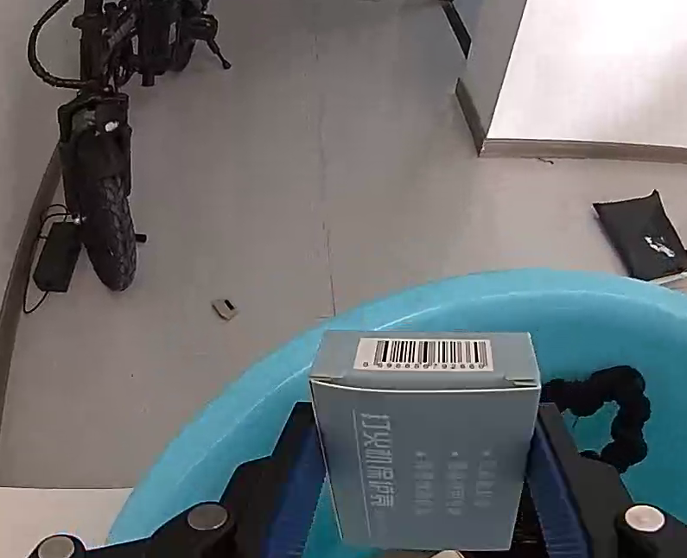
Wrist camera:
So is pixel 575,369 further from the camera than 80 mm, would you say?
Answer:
Yes.
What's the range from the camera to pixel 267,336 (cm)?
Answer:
I'd estimate 112 cm.
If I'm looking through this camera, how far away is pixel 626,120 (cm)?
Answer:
137 cm, roughly.
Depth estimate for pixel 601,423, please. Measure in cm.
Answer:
19 cm or so.
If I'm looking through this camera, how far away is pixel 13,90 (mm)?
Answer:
1089 mm.
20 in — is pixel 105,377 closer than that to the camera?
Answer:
No.
